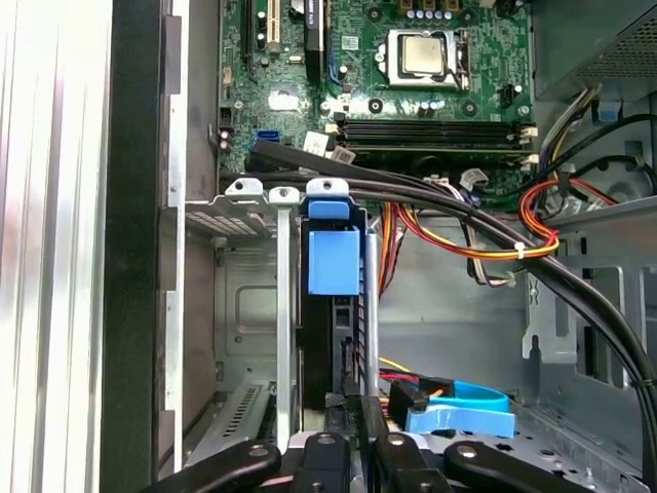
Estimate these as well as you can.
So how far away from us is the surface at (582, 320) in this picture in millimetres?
318mm.
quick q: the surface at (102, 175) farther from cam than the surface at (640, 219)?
Yes.
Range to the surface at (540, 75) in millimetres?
322mm.
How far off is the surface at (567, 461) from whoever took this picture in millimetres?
213mm.
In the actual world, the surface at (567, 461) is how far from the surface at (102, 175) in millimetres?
370mm.
